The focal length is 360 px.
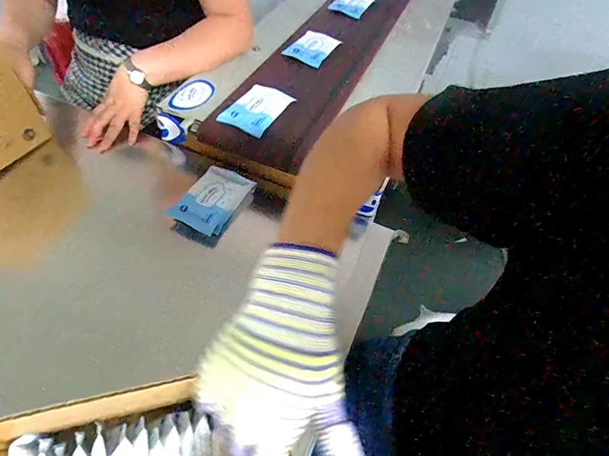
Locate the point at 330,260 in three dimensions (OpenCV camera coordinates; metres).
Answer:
(0.018, 0.023, 0.251)

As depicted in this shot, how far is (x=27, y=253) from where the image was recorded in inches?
30.98

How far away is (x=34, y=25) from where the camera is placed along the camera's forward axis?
37.15 inches

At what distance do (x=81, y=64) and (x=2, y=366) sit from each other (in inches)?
29.82

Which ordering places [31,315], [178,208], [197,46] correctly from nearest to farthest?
1. [178,208]
2. [31,315]
3. [197,46]

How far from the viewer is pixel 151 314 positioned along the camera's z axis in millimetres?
892

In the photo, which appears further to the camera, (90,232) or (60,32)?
(60,32)

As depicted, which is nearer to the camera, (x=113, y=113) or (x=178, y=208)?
(x=178, y=208)

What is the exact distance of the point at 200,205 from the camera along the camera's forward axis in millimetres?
612

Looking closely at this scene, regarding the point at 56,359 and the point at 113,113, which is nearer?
the point at 113,113

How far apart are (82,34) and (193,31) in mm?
302

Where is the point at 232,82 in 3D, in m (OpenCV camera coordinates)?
(-0.194, -0.392, 0.981)

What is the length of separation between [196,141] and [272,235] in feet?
0.842

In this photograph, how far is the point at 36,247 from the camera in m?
0.792

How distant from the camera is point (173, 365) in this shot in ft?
2.937

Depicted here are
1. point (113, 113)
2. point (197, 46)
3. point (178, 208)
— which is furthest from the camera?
point (197, 46)

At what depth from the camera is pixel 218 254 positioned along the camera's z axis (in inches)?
34.03

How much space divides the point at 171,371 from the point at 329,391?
768mm

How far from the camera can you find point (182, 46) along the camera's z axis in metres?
0.920

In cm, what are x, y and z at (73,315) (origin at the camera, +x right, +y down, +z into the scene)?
(-53.3, 20.2, 83.8)

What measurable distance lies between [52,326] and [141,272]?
0.217 meters

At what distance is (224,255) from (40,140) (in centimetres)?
42.9

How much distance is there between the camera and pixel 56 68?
100.8 centimetres
